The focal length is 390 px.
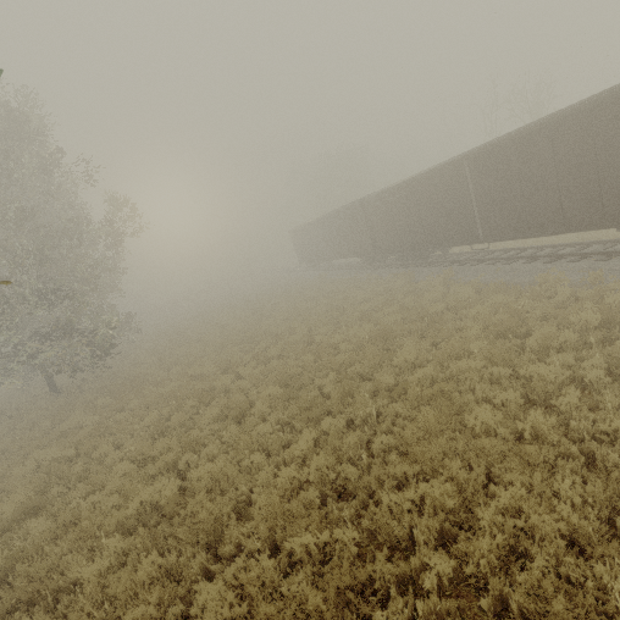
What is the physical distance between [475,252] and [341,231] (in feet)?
38.6

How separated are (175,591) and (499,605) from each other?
4.15 metres

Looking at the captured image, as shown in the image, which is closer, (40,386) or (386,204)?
(386,204)

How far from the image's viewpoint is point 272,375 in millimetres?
12708

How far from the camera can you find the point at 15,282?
16.6 metres

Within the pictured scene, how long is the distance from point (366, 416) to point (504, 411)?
2903 mm

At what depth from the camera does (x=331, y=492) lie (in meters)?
6.30

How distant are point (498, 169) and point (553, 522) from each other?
13605 millimetres

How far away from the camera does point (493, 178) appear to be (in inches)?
584

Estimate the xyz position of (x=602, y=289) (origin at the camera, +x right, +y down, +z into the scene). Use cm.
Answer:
(832, -56, 1065)

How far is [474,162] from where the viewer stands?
15.5 metres

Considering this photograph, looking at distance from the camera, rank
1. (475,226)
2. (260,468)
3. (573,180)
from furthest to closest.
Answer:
(475,226), (573,180), (260,468)

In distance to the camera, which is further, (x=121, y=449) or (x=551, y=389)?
(x=121, y=449)

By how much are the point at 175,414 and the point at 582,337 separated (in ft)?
36.2

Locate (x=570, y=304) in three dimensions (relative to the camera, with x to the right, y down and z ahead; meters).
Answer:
(7.62, -0.15, 10.98)

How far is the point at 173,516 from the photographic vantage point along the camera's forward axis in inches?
290

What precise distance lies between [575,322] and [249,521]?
8.51 metres

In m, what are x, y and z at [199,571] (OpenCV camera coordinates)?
(-1.61, 3.85, 5.68)

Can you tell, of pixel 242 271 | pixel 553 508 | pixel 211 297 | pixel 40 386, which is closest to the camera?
pixel 553 508

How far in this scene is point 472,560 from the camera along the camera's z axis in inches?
164

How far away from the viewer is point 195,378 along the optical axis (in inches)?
630

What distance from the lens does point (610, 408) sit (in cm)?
597

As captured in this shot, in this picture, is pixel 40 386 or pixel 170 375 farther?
pixel 40 386
